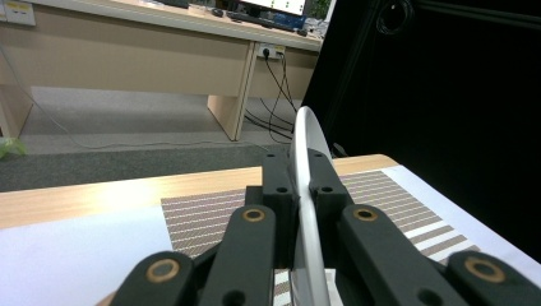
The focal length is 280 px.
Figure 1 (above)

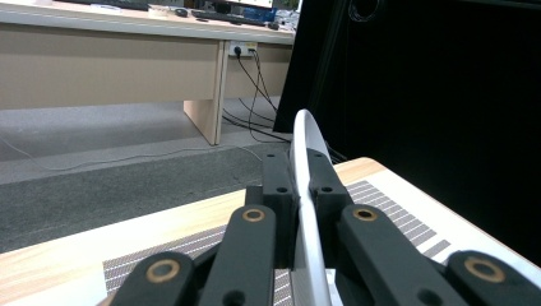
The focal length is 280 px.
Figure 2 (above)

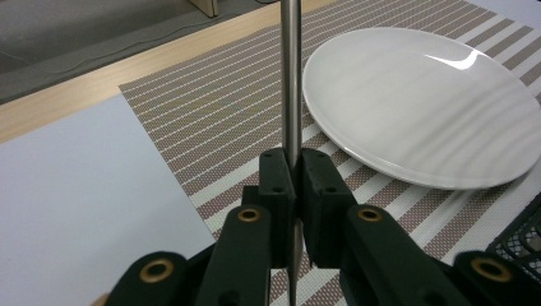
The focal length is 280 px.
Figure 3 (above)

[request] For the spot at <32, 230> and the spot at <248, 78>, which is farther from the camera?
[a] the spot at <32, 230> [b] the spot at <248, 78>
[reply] b
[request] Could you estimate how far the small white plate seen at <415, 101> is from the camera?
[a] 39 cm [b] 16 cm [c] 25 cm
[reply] c
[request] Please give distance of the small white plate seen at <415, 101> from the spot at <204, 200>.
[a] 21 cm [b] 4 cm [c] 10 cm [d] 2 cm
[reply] a
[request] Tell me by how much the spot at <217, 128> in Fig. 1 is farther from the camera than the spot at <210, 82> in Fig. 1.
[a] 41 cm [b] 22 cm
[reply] a
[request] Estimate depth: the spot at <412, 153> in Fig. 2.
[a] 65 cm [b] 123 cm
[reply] b
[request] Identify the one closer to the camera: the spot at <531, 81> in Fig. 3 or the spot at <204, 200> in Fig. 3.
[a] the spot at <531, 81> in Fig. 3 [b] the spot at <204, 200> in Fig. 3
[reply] b
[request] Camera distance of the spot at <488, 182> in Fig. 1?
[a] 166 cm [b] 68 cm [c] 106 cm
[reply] c
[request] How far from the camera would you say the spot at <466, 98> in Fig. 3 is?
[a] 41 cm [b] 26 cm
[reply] b
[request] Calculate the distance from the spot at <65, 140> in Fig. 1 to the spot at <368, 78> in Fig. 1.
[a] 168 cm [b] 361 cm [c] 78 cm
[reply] a
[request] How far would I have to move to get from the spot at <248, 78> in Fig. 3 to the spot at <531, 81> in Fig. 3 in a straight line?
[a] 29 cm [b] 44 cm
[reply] a
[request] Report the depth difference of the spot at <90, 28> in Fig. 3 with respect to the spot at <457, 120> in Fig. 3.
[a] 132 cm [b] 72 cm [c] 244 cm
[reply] a
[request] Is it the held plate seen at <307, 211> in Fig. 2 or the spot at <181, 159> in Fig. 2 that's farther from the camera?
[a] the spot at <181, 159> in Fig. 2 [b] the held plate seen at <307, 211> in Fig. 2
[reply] a
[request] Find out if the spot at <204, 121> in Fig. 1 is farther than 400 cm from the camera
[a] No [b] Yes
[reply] a
